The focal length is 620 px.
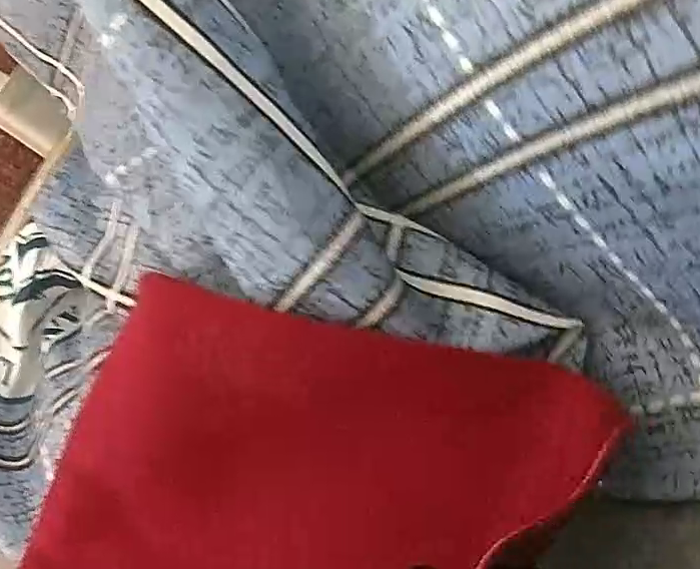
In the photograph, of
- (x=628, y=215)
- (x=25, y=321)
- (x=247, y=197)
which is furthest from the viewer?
(x=25, y=321)

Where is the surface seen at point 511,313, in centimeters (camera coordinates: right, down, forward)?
(3.0, 0.5, 11.5)

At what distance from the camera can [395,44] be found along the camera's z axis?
9.8cm

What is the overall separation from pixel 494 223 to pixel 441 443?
0.042 m

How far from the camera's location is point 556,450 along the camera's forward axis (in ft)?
0.351

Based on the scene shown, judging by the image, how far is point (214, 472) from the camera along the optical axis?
116 millimetres

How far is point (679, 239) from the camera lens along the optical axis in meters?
0.082

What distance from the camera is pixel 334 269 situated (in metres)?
0.114

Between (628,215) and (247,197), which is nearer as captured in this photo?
(628,215)

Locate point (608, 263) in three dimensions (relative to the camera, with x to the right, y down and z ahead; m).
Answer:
(0.043, -0.005, 0.097)

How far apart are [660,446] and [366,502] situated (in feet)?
0.200

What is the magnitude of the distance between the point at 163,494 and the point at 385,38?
93mm

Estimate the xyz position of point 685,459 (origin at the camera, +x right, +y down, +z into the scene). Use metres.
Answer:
(0.067, 0.033, 0.107)

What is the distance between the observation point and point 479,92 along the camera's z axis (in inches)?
3.59

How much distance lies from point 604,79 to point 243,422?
0.289 ft

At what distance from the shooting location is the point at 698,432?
0.104 m

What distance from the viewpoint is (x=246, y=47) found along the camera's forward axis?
4.06 inches

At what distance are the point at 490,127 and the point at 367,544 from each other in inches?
2.99

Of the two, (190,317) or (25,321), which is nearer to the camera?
(190,317)

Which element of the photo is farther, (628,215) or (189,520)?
(189,520)

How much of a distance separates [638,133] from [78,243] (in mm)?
159

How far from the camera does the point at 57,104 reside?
31.3 cm

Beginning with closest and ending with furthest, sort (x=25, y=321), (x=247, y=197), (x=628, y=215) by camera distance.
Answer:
(x=628, y=215) → (x=247, y=197) → (x=25, y=321)
